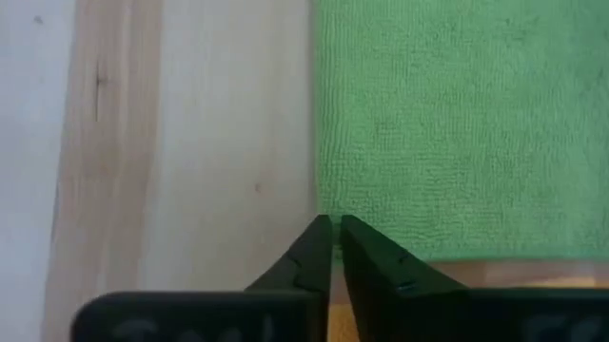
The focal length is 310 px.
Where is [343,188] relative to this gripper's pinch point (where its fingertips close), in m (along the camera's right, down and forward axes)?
(0.004, -0.012, 0.010)

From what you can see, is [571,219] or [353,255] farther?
[571,219]

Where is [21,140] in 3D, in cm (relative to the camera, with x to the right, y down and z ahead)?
(-11.6, -1.3, 12.4)

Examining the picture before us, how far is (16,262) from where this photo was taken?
120 millimetres

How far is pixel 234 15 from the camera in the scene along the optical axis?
127 millimetres

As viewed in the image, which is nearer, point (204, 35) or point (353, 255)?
point (353, 255)

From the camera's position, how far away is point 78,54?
4.97 inches

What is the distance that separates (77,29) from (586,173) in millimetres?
216

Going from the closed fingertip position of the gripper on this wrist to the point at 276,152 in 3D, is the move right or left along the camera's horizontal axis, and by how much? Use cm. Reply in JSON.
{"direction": "left", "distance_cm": 2.2}

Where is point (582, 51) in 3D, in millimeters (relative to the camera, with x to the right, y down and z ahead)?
(114, -50, 126)

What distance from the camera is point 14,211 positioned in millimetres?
122

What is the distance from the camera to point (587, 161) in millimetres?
123

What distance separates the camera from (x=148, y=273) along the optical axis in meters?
0.120

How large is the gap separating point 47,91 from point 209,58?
0.224 feet

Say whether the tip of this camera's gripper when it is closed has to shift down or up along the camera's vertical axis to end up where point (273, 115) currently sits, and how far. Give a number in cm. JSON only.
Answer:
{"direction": "up", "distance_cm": 4.1}

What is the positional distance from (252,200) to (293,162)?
22 mm

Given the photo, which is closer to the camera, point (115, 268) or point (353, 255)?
point (353, 255)

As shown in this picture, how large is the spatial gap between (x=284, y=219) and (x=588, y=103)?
0.133 m

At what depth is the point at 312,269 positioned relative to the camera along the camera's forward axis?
66 millimetres

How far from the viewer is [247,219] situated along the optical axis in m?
0.121

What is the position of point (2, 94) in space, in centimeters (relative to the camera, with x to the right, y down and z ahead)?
(-12.4, -3.2, 12.5)

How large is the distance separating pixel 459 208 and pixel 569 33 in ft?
0.287

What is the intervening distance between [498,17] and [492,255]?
0.319 feet

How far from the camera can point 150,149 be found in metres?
0.123

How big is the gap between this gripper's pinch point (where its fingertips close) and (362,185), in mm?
20
